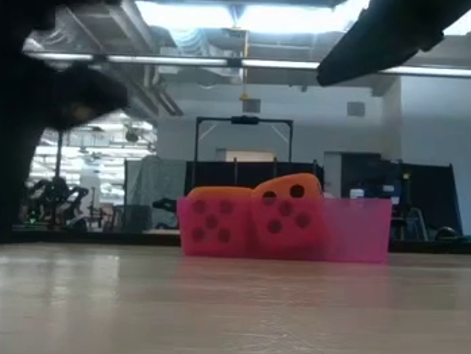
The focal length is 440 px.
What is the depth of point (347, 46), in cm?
32.2
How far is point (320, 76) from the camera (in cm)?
38.1
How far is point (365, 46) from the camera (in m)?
0.319
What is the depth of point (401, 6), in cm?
29.4
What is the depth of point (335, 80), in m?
0.381
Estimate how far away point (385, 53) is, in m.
0.315
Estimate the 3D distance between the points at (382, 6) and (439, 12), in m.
0.039
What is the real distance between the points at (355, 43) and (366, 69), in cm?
6.5
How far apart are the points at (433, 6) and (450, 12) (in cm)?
3.7
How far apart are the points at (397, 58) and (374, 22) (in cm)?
7.5
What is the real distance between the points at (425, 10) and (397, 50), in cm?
3.1
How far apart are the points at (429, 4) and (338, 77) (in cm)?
10.4
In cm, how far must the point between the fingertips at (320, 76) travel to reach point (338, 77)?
2.8
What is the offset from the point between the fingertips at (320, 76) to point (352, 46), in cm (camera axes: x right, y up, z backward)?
2.0, 1.3, 3.8
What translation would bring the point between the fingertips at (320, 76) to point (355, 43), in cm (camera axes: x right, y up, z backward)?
2.2, 1.4, 3.9
